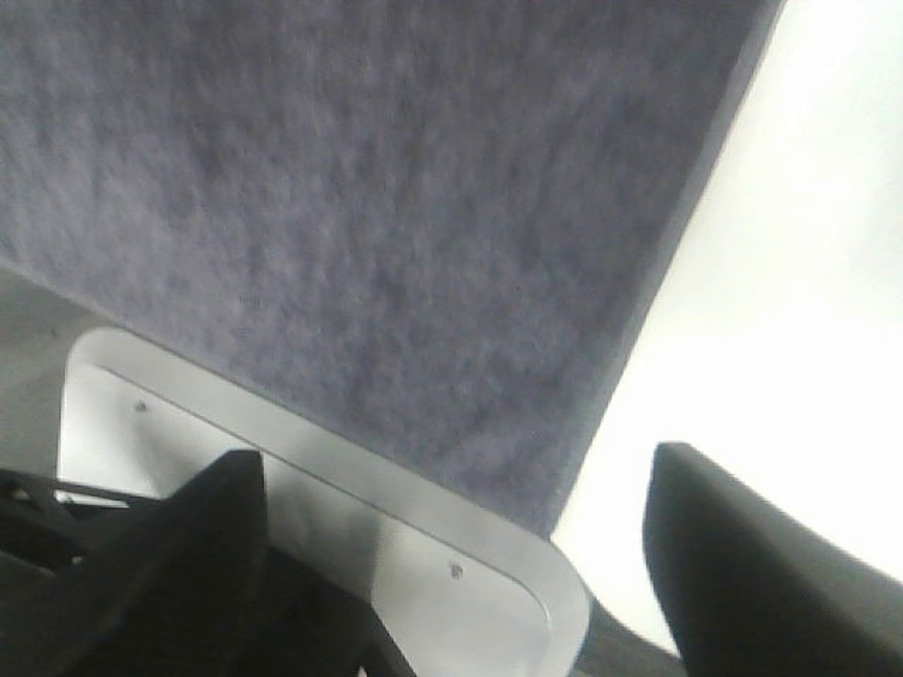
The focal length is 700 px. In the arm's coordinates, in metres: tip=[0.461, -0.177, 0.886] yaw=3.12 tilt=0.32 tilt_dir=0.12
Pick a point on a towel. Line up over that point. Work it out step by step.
Towel: pixel (354, 212)
Going straight down, the gripper lands at: (572, 252)
Offset right in the image ≈ -0.081 m
Offset up in the image ≈ 0.006 m
Image right, in the arm's axes = (cos(yaw), sin(yaw)) = (cos(3.12), sin(3.12)) = (-1.000, 0.022)
Image up, in the arm's axes = (-sin(yaw), cos(yaw)) = (-0.022, -1.000)
Move = offset right × image right + offset up × image up = -0.081 × (-1.000, 0.022) + 0.006 × (-0.022, -1.000) = (0.081, -0.008) m
Goal = tip + move = (0.461, -0.177) + (0.081, -0.008) = (0.542, -0.185) m
Length of the move = √(0.081² + (-0.008)²) = 0.081 m
Lined up already (within 0.02 m)? 0.081 ≥ 0.02, so no
